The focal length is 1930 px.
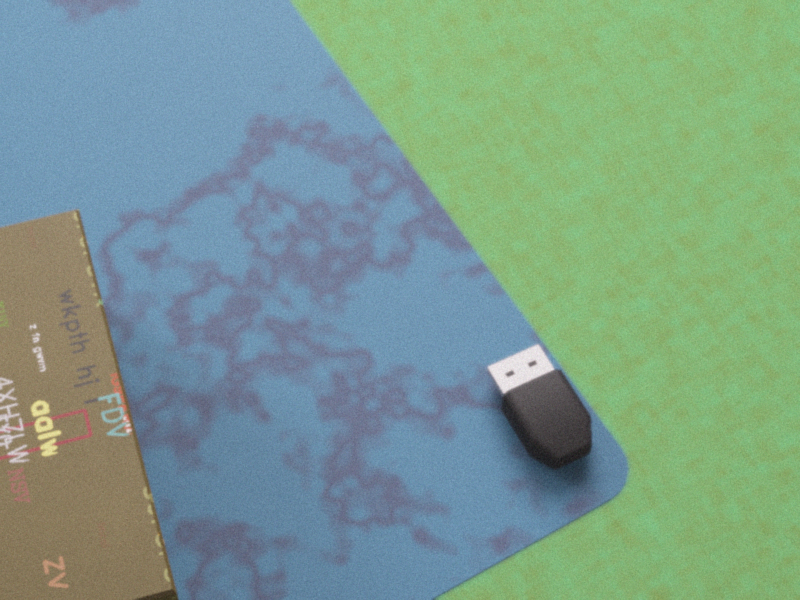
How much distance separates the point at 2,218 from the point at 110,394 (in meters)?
0.096

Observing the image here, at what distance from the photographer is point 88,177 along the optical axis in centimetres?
50.2

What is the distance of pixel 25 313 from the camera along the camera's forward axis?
42.9 centimetres

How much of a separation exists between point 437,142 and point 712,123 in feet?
0.684

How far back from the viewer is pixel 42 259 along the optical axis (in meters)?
0.437

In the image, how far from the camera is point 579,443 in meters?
0.452

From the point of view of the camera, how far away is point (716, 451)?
130.5 cm

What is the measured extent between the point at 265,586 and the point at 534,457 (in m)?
0.070

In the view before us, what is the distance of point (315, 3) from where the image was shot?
151.3 centimetres

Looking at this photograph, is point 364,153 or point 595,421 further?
point 364,153

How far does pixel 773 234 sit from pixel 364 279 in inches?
37.67

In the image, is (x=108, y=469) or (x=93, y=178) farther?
(x=93, y=178)

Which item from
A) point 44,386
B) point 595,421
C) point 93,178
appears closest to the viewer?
point 44,386

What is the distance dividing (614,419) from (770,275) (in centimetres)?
16.7

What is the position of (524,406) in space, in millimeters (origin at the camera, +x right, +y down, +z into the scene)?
(29, 25, 456)

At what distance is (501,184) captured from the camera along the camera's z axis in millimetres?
1422

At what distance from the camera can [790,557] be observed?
4.147 ft

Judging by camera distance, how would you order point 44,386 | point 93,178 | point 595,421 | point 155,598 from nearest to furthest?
1. point 155,598
2. point 44,386
3. point 595,421
4. point 93,178

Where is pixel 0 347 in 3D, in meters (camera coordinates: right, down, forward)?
(-0.088, 0.010, 0.424)

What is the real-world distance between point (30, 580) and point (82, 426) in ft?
0.120

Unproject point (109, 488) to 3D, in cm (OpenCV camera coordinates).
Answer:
(-6.1, 4.0, 40.6)

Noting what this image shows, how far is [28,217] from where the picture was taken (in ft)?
1.625

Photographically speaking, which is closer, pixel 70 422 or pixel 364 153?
pixel 70 422
